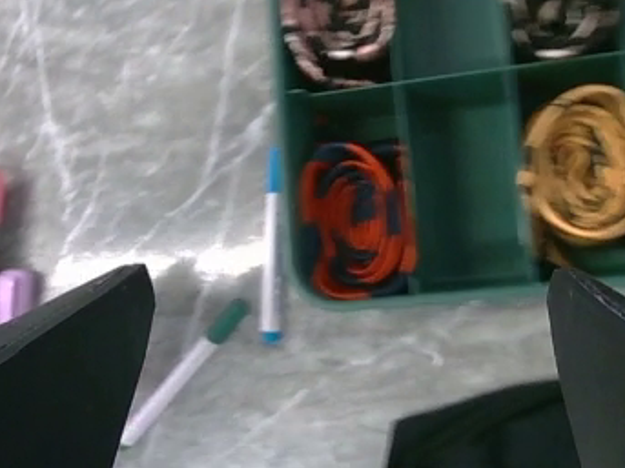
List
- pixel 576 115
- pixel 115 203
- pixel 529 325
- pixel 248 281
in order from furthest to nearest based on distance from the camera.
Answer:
1. pixel 115 203
2. pixel 248 281
3. pixel 529 325
4. pixel 576 115

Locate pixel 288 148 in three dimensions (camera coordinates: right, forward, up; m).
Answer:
(-0.012, 0.381, 0.046)

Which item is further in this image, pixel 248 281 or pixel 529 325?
pixel 248 281

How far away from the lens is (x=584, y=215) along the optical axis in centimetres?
36.3

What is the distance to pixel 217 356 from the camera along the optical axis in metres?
0.47

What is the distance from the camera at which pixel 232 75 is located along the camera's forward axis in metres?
0.48

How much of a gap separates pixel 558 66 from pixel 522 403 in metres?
0.19

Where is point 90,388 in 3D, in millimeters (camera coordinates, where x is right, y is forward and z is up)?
(-37, 126, -26)

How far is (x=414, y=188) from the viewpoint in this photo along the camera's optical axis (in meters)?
0.39

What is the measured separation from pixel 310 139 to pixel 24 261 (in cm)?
23.4

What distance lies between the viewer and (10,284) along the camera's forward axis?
19.42 inches

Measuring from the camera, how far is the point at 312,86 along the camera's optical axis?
39.8 centimetres

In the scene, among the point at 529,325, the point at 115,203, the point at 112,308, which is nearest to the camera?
the point at 112,308

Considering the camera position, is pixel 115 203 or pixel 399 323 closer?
pixel 399 323

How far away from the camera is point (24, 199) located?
517 mm

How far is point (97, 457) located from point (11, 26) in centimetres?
48.2

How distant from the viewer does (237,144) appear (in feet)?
1.56

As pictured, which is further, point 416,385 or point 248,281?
point 248,281

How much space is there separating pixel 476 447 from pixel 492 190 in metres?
0.15

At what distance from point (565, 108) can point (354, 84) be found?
4.43 inches

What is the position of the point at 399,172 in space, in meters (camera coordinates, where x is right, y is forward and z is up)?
(0.050, 0.406, 0.036)

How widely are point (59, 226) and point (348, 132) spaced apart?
21.5 cm

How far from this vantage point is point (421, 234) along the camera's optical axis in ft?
1.27
